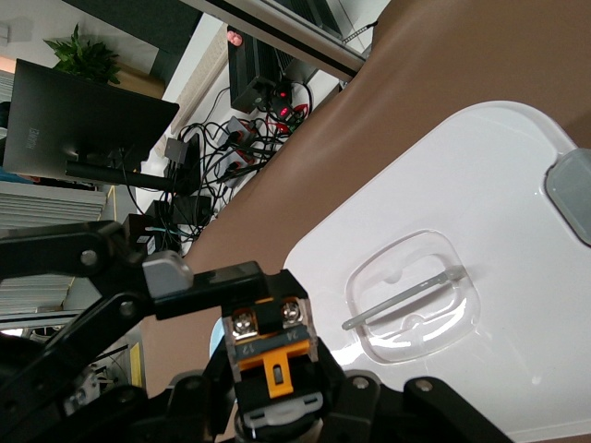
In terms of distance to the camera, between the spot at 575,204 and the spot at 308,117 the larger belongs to the spot at 308,117.
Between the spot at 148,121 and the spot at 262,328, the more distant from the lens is the spot at 148,121.
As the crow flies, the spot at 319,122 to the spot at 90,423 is 60.1 cm.
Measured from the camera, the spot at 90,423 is 9.7 cm away.
